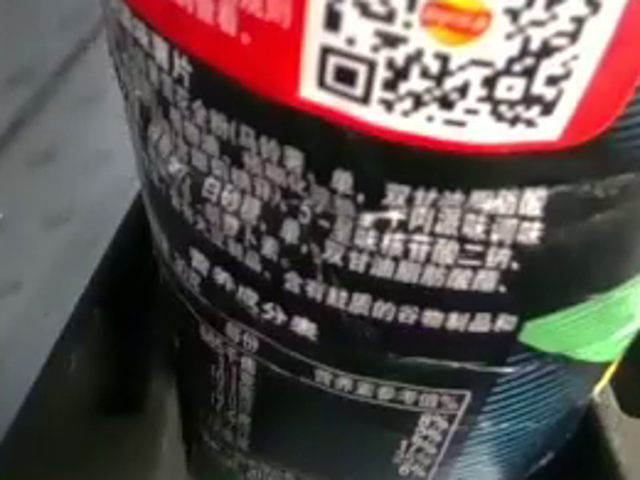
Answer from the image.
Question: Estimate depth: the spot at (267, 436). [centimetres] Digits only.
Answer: 7.9

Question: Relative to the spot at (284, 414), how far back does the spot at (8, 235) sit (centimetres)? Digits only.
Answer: 12.7

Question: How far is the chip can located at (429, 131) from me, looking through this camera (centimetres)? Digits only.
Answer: 4.9

